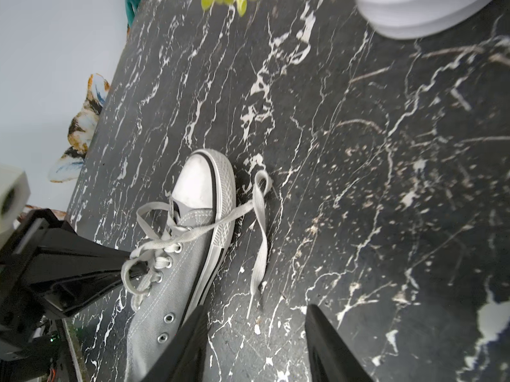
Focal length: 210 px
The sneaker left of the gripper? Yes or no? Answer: yes
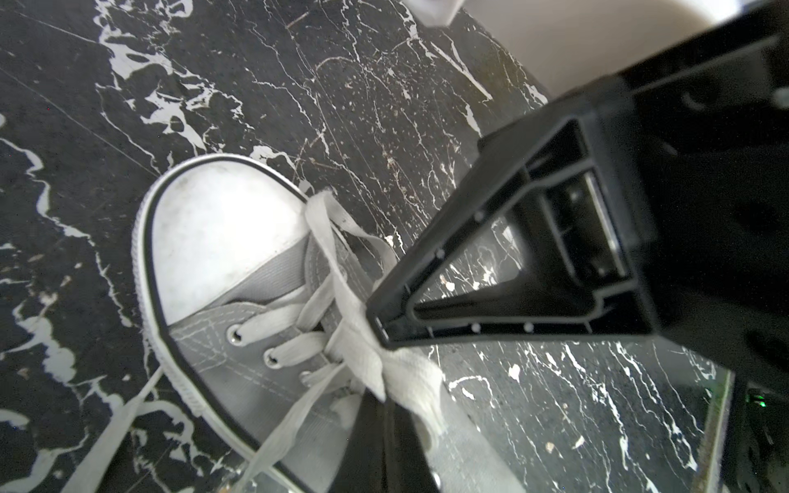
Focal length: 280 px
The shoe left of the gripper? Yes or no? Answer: yes
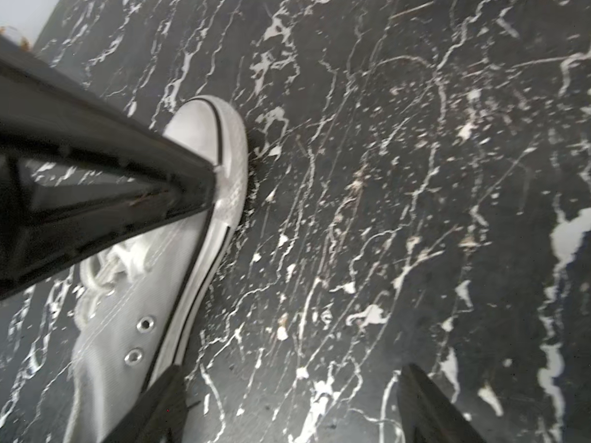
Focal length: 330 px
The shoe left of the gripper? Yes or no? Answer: yes
